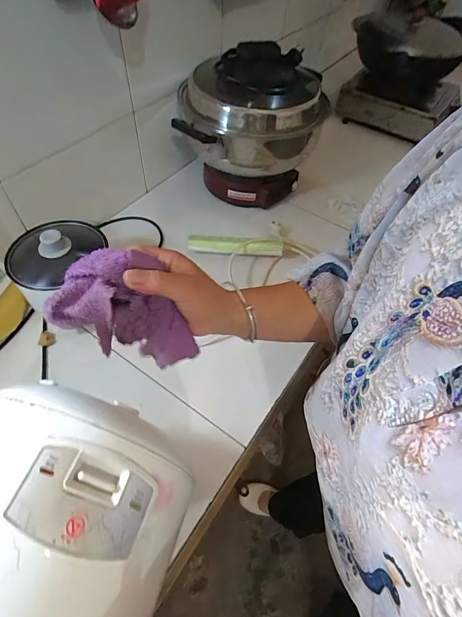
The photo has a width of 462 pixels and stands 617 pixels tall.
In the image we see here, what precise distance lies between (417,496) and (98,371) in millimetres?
494

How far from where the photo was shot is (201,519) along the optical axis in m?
0.502

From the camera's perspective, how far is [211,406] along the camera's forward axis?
600 millimetres

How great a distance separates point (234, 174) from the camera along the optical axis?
805mm

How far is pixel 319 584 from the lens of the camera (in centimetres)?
106.0

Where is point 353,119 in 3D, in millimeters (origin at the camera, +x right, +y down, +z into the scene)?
(389, -601, 1093)

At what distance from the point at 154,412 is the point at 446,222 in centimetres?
51.6

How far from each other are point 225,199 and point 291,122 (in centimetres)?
24.6

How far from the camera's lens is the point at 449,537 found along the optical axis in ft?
0.641

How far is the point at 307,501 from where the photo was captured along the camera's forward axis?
100.9 cm

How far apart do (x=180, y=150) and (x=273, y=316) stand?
27.92 inches

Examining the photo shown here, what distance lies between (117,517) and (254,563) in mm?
1044

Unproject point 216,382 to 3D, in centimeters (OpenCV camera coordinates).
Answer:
(-2.6, 13.1, 60.9)

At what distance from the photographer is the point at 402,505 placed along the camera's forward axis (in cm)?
22.6

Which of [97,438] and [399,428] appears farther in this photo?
[97,438]

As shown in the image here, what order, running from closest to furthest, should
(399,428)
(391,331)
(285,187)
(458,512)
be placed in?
(458,512)
(399,428)
(391,331)
(285,187)

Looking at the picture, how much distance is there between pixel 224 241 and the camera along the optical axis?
0.789 m

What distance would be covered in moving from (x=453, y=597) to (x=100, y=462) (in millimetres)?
268

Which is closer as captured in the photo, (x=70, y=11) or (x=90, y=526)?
(x=90, y=526)

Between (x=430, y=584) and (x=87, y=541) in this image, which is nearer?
(x=430, y=584)

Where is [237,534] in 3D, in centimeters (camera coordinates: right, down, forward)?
(2.2, 74.8, 114.2)

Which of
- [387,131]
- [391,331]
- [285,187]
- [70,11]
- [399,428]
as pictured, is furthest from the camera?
[387,131]

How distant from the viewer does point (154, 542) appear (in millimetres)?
327
